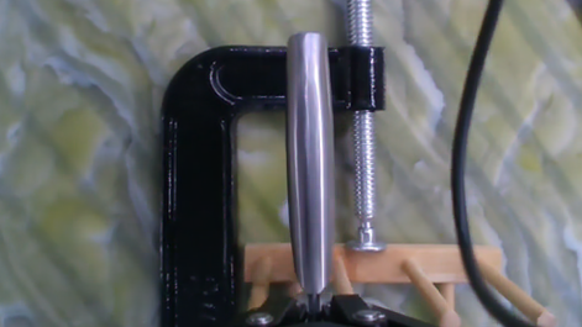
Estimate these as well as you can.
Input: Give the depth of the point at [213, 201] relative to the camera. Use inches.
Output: ~13 in.
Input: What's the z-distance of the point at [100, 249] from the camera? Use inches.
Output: ~14 in.
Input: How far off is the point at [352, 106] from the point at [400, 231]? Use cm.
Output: ~9 cm.
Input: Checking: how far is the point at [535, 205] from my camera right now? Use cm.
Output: ~35 cm.
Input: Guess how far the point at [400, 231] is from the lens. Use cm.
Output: ~35 cm.
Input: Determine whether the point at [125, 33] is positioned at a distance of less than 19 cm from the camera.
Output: No.
